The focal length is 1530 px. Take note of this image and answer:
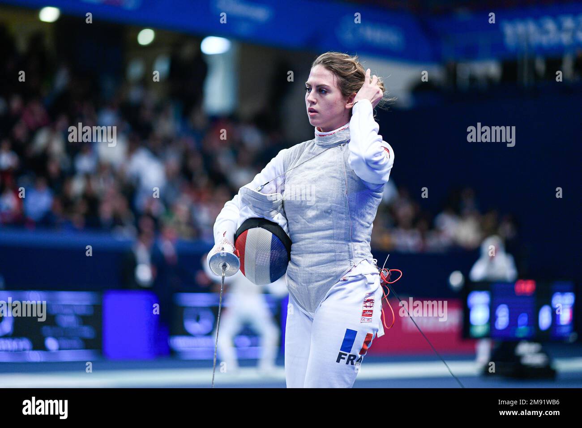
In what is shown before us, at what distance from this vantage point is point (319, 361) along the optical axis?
225 inches

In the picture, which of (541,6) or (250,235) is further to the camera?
(541,6)

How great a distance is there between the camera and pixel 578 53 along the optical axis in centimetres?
2517

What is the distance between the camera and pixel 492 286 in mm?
15523

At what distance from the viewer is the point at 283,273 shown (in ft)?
20.1

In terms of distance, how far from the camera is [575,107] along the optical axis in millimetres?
25922

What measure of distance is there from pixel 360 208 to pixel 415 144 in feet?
86.8

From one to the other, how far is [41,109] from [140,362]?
6589 millimetres

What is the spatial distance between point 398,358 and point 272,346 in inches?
188

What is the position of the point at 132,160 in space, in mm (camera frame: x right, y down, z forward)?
(-2442, -819, 23687)

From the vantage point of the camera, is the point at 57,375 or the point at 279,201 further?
the point at 57,375

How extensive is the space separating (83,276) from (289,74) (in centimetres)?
533

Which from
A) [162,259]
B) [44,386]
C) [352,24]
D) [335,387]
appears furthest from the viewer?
[352,24]

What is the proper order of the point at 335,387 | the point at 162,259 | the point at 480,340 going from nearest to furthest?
the point at 335,387
the point at 480,340
the point at 162,259

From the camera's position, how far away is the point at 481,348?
1869 centimetres

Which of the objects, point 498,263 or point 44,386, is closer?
point 44,386

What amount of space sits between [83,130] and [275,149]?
7.71 meters

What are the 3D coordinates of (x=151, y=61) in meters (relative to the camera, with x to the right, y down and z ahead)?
(-3.08, -3.37, 33.97)

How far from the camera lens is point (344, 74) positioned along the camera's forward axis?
237 inches

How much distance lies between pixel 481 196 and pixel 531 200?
135 centimetres

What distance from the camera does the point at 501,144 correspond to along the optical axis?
97.0 feet

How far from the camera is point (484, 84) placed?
27969mm

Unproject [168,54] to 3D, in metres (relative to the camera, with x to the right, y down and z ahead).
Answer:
(-2.66, -3.46, 33.28)
